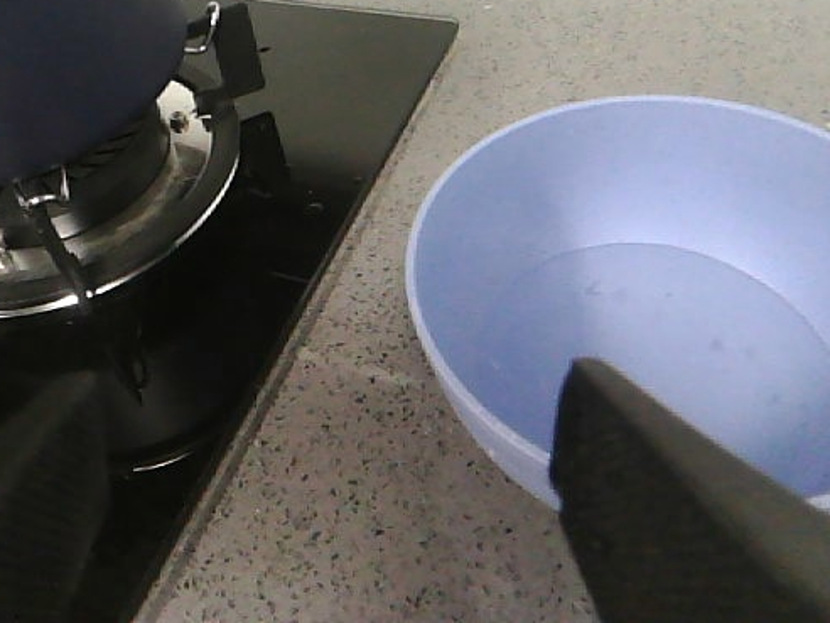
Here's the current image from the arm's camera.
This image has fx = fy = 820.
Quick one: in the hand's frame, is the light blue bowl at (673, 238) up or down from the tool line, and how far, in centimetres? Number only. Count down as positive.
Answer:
4.8
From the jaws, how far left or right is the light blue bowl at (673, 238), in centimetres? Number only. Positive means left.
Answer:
-12.5
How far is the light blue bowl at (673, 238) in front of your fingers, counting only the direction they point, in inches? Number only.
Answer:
7.0
